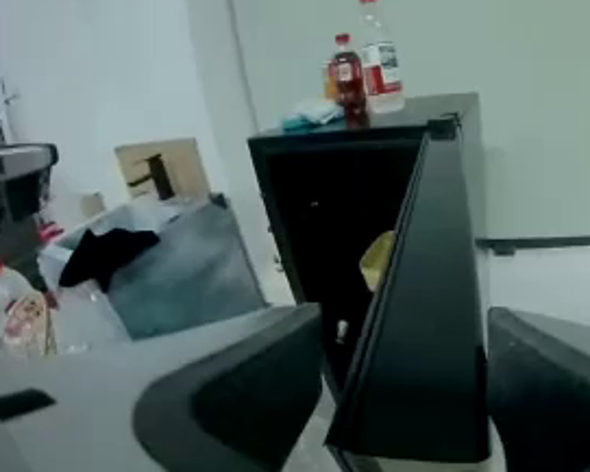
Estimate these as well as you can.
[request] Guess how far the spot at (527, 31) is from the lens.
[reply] 64.1 centimeters.
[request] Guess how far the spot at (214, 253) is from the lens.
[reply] 122.1 centimeters.
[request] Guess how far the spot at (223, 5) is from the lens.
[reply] 106.9 centimeters.
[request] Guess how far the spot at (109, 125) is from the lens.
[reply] 149.1 centimeters.
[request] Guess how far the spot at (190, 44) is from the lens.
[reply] 102.3 centimeters.
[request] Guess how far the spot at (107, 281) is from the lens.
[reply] 89.7 centimeters.
